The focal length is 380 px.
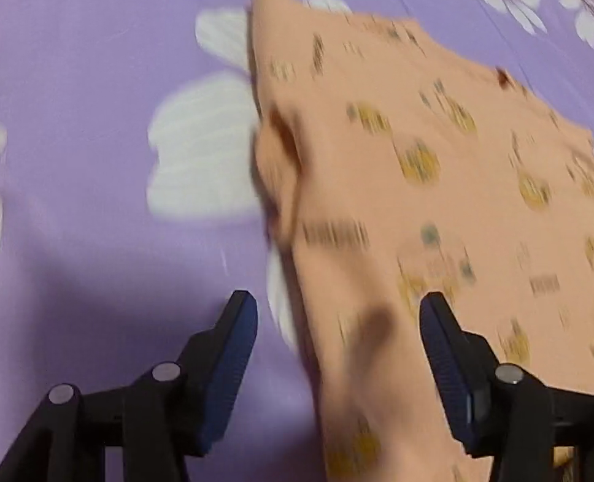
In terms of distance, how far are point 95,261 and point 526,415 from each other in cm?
14.0

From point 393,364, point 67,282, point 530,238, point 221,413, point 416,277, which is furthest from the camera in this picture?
point 530,238

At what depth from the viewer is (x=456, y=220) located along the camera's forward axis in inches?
7.51

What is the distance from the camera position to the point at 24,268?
114 mm

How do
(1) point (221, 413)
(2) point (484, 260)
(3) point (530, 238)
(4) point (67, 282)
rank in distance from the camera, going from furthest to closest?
(3) point (530, 238) → (2) point (484, 260) → (4) point (67, 282) → (1) point (221, 413)

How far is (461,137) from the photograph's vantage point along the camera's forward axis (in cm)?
21.6

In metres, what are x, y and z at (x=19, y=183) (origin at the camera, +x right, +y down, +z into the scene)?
(-0.113, -0.019, 0.121)

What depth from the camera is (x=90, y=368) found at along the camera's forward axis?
113 millimetres

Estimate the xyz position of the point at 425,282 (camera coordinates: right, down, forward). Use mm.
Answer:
(60, 20, 169)

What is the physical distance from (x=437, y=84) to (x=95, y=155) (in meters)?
0.219

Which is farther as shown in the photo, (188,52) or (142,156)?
(188,52)

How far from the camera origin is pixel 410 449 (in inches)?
5.01

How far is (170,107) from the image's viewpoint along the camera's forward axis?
16.5cm

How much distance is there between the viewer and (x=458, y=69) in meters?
0.266

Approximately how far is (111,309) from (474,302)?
16.6 cm

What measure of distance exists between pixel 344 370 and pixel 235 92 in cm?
14.2

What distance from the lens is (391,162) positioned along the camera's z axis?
0.184 m

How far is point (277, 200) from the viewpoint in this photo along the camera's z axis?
15.5cm

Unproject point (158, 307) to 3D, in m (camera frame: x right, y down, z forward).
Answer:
(-0.051, 0.025, 0.131)

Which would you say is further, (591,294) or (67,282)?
(591,294)

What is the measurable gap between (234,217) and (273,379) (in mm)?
67

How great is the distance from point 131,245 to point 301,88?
109 mm

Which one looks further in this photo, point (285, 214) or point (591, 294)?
point (591, 294)
